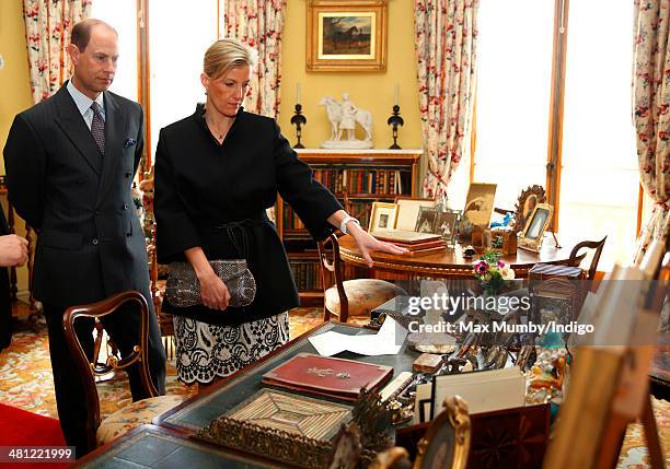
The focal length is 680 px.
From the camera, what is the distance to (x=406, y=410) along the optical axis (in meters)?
1.63

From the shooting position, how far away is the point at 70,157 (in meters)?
2.78

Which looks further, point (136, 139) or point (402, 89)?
point (402, 89)

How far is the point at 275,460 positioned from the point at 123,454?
0.33 metres

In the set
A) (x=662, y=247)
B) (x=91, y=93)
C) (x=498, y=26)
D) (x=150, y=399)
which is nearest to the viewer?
(x=662, y=247)

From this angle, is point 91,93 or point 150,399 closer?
point 150,399

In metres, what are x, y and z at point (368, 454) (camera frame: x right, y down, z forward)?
(0.07, 0.44, 1.35)

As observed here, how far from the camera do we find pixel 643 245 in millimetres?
5586

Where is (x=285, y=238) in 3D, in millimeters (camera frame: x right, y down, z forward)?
(-462, 41, 6270)

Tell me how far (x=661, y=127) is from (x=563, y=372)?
4.65m

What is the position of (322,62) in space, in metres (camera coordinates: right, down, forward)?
(-0.12, -1.62, 6.38)

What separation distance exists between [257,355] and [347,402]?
0.76 m

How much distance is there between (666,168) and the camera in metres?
5.60

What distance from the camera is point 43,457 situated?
3049mm

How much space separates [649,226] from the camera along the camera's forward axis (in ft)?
18.6

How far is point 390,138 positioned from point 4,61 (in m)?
3.46

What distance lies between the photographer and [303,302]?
6.22 metres

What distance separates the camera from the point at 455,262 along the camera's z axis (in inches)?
137

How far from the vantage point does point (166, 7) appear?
643cm

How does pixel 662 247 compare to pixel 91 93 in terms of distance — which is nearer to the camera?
pixel 662 247

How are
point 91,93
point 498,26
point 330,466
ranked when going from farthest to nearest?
1. point 498,26
2. point 91,93
3. point 330,466

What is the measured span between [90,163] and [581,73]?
484 cm

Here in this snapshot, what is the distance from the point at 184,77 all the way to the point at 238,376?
511 cm
